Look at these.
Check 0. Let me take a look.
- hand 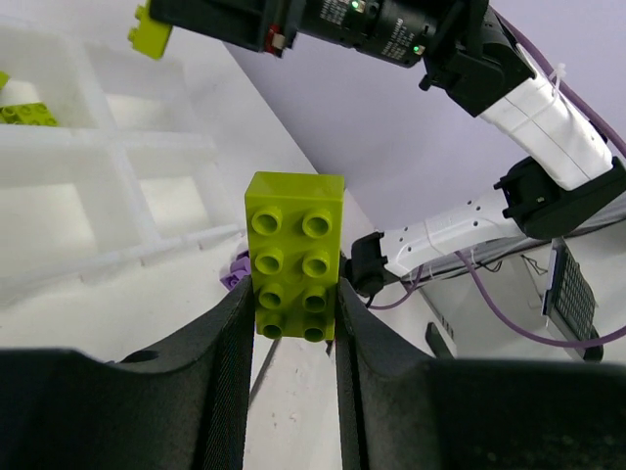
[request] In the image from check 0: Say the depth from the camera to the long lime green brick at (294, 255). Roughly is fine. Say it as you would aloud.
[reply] Thirteen centimetres.
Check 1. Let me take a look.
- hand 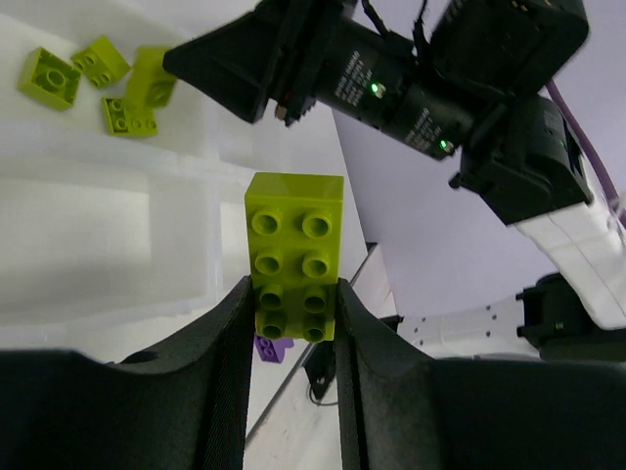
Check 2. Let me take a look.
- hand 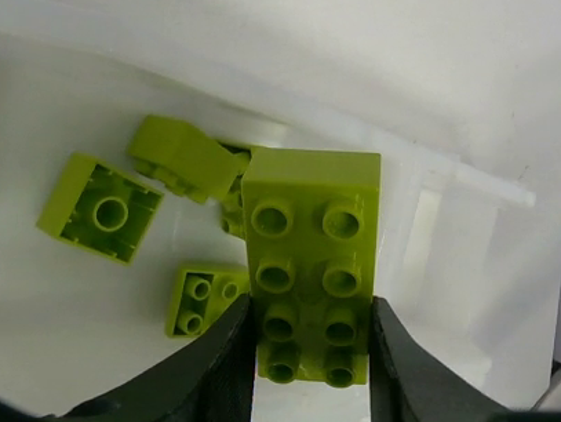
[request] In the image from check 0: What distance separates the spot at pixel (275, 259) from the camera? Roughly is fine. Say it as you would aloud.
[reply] Thirteen centimetres.
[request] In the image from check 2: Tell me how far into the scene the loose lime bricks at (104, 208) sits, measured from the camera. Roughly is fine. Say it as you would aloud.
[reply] Twenty-one centimetres.
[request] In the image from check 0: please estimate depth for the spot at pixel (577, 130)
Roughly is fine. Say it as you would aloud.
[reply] Thirty-eight centimetres.
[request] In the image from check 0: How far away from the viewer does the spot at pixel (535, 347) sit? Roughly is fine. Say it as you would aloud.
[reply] One hundred sixteen centimetres.
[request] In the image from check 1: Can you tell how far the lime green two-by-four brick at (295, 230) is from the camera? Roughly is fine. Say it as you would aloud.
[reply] Twelve centimetres.
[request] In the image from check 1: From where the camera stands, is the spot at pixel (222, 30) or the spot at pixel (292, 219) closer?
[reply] The spot at pixel (292, 219).
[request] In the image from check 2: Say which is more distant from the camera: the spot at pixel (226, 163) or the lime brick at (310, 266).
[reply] The spot at pixel (226, 163).
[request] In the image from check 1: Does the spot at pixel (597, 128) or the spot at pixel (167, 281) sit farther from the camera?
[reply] The spot at pixel (597, 128).
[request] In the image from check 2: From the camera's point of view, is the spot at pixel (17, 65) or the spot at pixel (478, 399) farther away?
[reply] The spot at pixel (17, 65).
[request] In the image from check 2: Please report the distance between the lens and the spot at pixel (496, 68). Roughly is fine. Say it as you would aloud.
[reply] Forty-one centimetres.
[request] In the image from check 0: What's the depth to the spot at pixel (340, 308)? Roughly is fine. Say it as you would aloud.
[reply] Twelve centimetres.
